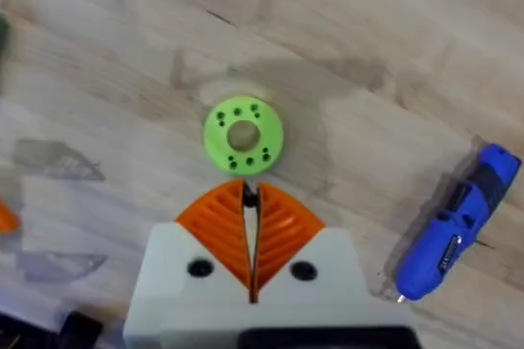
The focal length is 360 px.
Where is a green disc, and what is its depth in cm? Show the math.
Pixel: (243, 129)
Edge pixels: (204, 135), (282, 135)
Size in the image = 282 - 204 = 78 px
Actual size ≈ 8.8 cm
Depth = focal length × actual size / size in the image = 360 × 8.8 / 78 = 40.6 cm
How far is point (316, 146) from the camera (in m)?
0.424
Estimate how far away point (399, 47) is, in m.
0.397
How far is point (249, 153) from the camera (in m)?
0.403
